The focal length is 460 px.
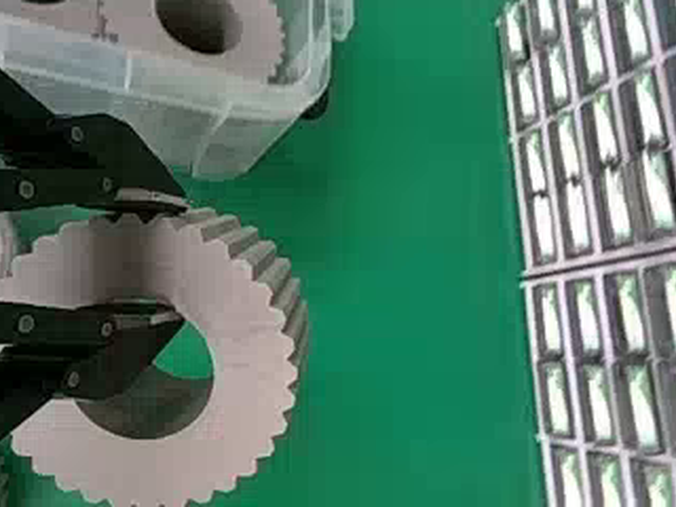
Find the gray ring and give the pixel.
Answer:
(246,370)

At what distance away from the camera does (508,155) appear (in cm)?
52.8

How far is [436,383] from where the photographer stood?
1.386 ft

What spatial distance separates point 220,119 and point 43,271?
0.139 m

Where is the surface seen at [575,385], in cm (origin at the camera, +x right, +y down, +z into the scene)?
(22.9, 12.7, 42.1)

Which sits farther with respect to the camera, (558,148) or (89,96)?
(558,148)

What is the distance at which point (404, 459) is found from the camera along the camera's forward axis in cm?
39.3

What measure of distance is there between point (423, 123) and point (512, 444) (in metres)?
0.345

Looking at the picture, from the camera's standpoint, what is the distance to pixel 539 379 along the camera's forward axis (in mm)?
457

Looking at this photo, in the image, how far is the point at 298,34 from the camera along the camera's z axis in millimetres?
286

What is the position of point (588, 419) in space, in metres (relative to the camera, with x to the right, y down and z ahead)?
(0.234, 0.155, 0.407)

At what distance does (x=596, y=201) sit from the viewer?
16.59 inches

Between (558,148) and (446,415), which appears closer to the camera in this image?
(446,415)

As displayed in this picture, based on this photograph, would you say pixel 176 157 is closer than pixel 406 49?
Yes

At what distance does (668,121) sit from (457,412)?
31.7 cm

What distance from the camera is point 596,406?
399mm

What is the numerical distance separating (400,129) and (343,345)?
22.8 cm

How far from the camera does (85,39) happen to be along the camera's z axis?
0.697ft
